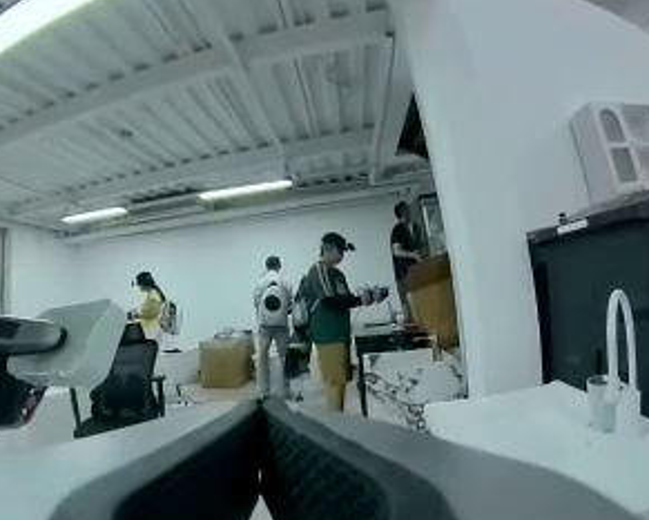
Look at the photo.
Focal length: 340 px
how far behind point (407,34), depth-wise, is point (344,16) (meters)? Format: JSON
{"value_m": 0.38}
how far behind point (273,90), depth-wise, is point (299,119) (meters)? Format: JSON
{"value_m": 0.58}
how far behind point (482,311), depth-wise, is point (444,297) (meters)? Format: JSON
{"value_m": 1.11}
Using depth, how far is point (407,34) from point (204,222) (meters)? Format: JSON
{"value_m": 3.62}
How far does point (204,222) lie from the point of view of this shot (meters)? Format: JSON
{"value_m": 4.38}
